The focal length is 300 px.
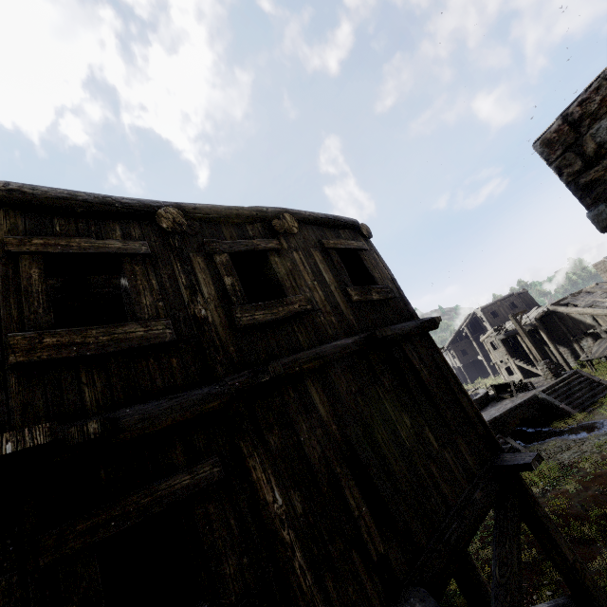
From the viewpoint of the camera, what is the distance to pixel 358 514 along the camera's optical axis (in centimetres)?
340

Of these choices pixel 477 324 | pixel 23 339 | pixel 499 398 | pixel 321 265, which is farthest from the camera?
pixel 477 324

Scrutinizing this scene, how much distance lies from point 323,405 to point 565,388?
69.9 feet

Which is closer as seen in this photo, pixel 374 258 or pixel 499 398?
pixel 374 258

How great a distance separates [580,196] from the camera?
134 inches

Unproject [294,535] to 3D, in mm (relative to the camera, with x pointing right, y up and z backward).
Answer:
(-89, -2285, -2990)

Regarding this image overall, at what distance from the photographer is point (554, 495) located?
10695 mm

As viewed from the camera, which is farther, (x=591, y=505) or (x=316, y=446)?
(x=591, y=505)

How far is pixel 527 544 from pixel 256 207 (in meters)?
12.3

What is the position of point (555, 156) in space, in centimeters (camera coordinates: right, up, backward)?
(292, 170, -352)

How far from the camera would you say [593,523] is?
365 inches

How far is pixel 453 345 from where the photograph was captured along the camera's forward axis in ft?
145

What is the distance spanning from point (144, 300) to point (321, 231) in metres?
3.83

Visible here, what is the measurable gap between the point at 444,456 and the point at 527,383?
22326 millimetres

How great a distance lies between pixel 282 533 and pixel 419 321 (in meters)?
4.66

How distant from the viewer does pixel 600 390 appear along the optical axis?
698 inches

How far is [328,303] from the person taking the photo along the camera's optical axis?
5.21 meters

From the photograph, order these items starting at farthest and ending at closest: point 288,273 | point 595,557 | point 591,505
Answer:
point 591,505 > point 595,557 > point 288,273

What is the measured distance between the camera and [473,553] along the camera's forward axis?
9.74 metres

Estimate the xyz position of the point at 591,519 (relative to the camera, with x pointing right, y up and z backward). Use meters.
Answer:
(8.85, -6.63, -9.33)

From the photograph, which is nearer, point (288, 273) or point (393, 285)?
point (288, 273)

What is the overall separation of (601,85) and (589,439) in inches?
657

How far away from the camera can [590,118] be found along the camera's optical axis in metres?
3.13
